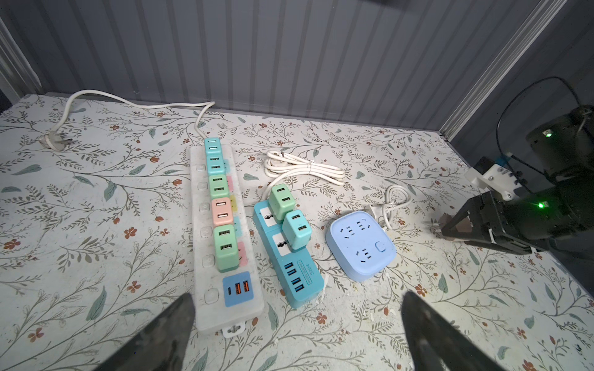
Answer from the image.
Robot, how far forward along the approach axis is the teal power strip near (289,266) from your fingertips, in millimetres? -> 156 millimetres
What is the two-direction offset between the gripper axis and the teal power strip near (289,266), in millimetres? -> left 9 millimetres, down 141 millimetres
